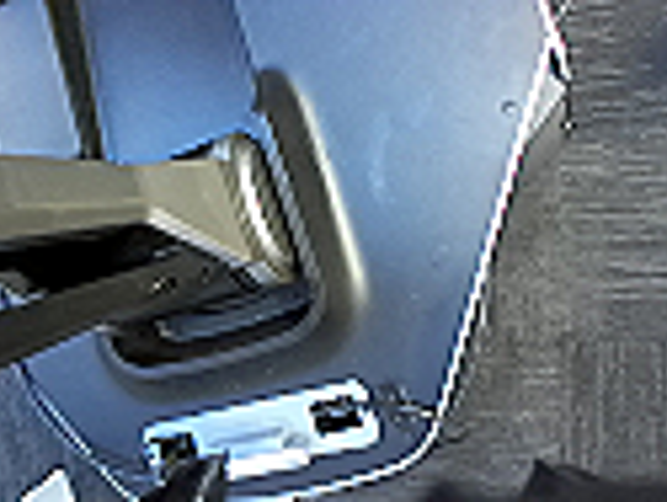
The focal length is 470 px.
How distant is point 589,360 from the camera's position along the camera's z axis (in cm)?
66.1

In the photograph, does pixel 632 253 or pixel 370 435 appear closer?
pixel 370 435

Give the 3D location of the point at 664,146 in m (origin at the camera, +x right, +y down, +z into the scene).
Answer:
(0.402, -0.127, 0.600)

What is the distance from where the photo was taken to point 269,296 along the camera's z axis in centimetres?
44.2

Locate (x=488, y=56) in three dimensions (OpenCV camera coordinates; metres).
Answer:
(0.121, -0.153, 0.377)

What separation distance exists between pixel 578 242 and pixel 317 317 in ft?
1.385

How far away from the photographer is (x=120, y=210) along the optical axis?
0.740 feet

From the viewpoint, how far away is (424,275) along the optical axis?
391 millimetres

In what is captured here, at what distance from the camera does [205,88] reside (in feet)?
1.487

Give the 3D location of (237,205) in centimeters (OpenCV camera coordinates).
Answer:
(-6.9, -3.3, 33.1)

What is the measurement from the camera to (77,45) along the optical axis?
1.573ft

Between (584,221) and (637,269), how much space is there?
9.0 centimetres

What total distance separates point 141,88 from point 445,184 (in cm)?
32.3

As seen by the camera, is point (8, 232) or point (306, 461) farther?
point (306, 461)

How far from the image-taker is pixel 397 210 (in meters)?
0.394

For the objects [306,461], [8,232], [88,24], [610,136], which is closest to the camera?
[8,232]

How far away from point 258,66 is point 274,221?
0.499 feet

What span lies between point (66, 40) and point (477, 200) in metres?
0.445

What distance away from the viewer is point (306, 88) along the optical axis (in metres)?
0.405

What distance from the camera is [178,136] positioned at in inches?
17.97

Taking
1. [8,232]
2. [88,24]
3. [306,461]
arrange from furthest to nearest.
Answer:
[88,24] > [306,461] > [8,232]

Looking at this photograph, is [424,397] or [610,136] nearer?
[424,397]

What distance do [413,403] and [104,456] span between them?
1.063 feet
